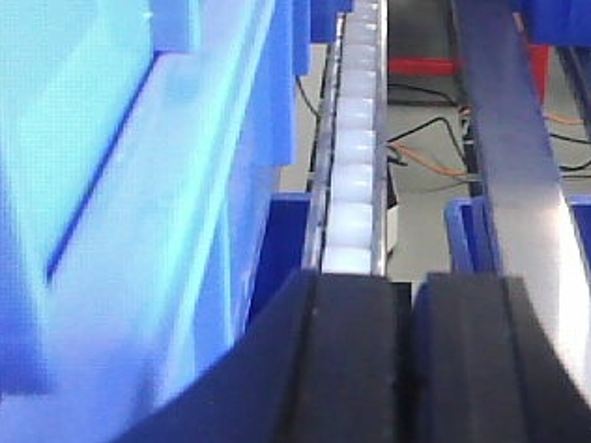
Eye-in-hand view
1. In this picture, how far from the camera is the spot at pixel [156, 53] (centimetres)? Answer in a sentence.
From the viewpoint of this photo, the spot at pixel [156, 53] is 24.6 centimetres away.
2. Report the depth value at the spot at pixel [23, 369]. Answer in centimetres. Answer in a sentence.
The spot at pixel [23, 369] sits 16.0 centimetres from the camera.
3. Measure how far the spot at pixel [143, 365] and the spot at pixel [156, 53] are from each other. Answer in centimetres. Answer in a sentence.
Going straight from the spot at pixel [143, 365] to the spot at pixel [156, 53] covers 9.9 centimetres.
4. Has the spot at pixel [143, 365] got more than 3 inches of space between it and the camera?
yes
